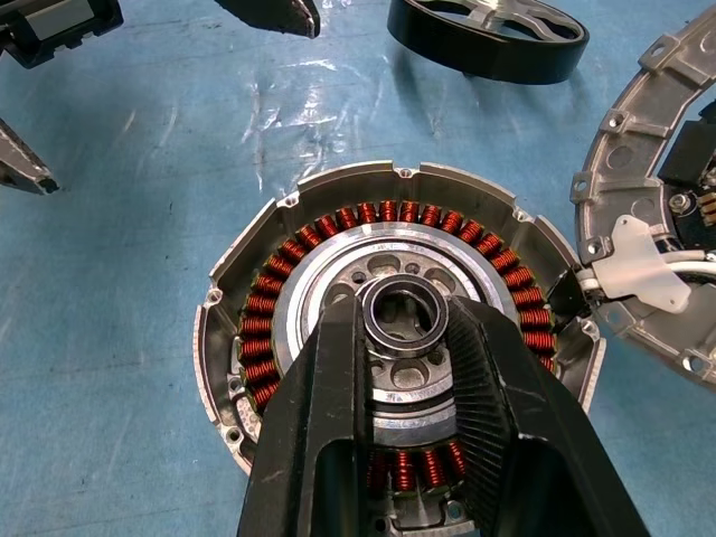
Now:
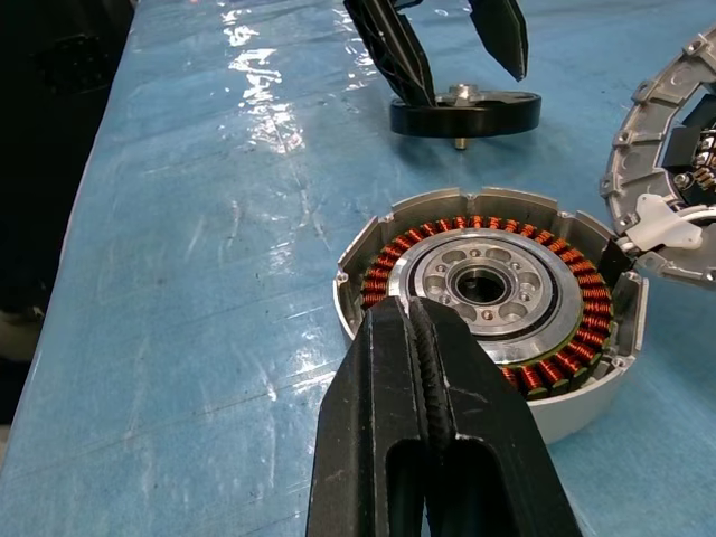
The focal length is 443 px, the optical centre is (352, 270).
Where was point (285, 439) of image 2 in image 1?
[138, 424]
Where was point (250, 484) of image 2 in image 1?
[85, 470]
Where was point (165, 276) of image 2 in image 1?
[69, 184]
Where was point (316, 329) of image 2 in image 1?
hidden
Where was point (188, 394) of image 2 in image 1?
[53, 343]
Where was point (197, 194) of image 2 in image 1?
[137, 77]
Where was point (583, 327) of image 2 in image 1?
hidden
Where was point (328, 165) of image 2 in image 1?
[300, 66]
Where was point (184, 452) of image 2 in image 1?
[28, 414]
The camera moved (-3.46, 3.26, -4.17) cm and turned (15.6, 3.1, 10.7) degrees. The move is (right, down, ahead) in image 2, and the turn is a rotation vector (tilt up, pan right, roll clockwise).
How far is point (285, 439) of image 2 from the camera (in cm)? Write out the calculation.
In image 1: (138, 424)
Lens distortion: small
Without the rotation = (138, 424) rotated by (-15.6, -3.1, -10.7) degrees = (120, 635)
Parallax in y = 635 - 439 = 196 px
Pixels from centre = 635 - 270 = 365 px
Depth = (focal length × move down - pixels from centre × move ahead) / parallax = (443 × 3.26 - 365 × (-4.17)) / 196 = (1444.18 - (-1522.05)) / 196 = 2966.23 / 196 = 15.1 cm
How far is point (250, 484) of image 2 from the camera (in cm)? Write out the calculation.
In image 1: (85, 470)
Lens distortion: small
Without the rotation = (85, 470) rotated by (-15.6, -3.1, -10.7) degrees = (55, 718)
Parallax in y = 718 - 484 = 234 px
Pixels from centre = 718 - 270 = 448 px
Depth = (focal length × move down - pixels from centre × move ahead) / parallax = (443 × 3.26 - 448 × (-4.17)) / 234 = (1444.18 - (-1868.16)) / 234 = 3312.34 / 234 = 14.2 cm
